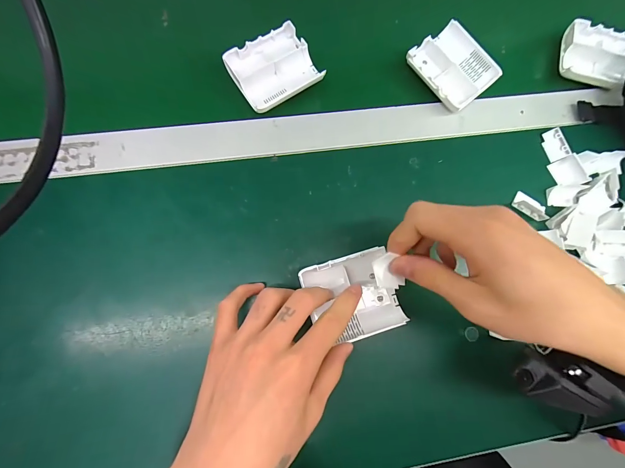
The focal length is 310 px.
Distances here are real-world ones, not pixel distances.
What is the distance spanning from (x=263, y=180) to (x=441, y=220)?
0.177m

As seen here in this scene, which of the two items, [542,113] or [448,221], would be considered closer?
[448,221]

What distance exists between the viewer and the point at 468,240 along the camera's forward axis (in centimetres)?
18.1

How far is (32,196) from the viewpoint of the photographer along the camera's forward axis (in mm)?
113

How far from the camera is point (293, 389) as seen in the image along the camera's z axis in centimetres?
18.6

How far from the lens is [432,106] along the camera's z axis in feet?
1.066

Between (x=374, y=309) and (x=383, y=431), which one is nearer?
(x=374, y=309)

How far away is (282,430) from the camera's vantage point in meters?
0.183

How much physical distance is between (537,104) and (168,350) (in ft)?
1.472

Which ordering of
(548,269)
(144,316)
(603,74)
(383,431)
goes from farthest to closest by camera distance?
1. (603,74)
2. (383,431)
3. (144,316)
4. (548,269)

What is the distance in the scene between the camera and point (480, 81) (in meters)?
0.330

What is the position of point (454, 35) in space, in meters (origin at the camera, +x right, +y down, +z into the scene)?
(0.152, -0.213, 0.328)

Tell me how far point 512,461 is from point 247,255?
851mm

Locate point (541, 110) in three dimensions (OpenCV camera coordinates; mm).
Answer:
(249, -134, 333)

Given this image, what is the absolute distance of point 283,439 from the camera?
18.4cm

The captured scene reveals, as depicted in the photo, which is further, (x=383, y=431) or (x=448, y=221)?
(x=383, y=431)

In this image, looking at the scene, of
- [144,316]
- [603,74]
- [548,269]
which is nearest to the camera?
[548,269]

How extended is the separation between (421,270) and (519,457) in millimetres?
809

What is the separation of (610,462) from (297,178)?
0.829 metres

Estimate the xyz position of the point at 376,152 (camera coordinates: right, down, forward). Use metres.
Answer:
(0.067, -0.085, 0.318)

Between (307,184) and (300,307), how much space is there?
0.440 ft

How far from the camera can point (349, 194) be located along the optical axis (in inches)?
12.09

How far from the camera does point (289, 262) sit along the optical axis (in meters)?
0.291
